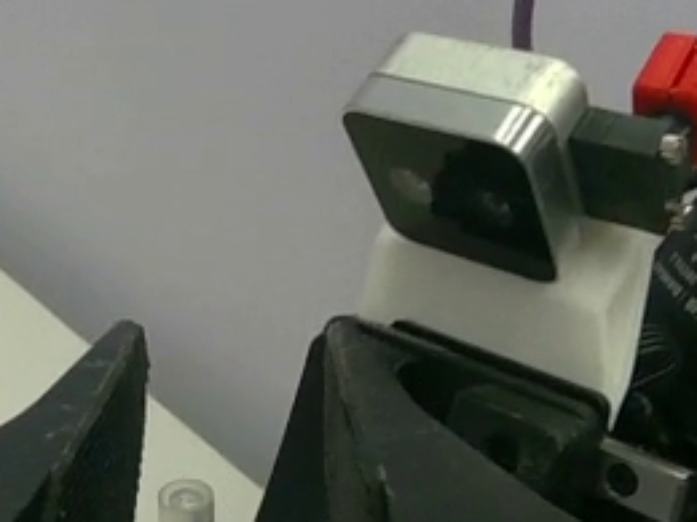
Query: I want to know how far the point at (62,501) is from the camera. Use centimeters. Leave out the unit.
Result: 8.7
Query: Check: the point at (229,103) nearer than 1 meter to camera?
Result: Yes
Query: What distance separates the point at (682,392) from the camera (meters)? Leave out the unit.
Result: 0.259
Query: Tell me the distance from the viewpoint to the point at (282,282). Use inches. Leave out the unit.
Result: 31.6
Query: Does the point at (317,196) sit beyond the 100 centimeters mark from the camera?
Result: No
